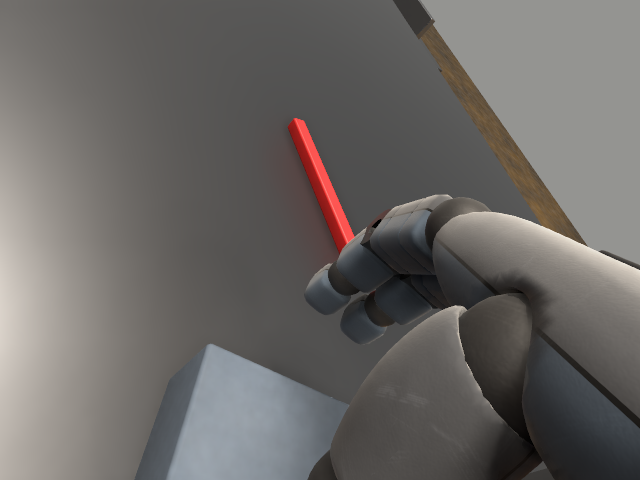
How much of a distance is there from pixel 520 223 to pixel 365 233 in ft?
0.245

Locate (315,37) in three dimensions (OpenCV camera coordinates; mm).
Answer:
(-5, -245, 552)

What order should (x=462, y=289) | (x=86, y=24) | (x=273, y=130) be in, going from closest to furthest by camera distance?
(x=462, y=289), (x=86, y=24), (x=273, y=130)

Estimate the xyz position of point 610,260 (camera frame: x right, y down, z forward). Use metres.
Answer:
(0.045, 0.003, 0.071)

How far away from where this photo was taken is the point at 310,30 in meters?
0.555

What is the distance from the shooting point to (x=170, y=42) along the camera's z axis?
0.355 metres

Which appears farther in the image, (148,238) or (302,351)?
(302,351)

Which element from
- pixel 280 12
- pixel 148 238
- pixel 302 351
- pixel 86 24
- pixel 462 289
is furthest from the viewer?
pixel 280 12

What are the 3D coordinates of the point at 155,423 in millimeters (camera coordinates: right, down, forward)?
(-67, 75, 186)

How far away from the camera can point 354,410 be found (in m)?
0.080

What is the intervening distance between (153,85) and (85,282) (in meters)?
0.165

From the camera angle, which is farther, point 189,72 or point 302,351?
point 189,72

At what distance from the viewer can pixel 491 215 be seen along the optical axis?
0.100 metres

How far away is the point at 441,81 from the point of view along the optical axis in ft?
2.652

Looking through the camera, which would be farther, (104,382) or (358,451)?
(104,382)

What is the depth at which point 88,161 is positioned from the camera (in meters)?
0.244

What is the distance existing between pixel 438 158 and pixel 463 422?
1.782ft

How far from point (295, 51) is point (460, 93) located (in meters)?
4.473

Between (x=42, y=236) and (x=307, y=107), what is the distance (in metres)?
0.285

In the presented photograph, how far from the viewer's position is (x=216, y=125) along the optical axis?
0.331 metres

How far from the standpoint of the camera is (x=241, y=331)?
243 mm

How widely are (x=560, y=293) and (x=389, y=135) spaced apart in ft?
1.562

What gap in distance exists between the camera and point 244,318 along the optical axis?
24.9 centimetres
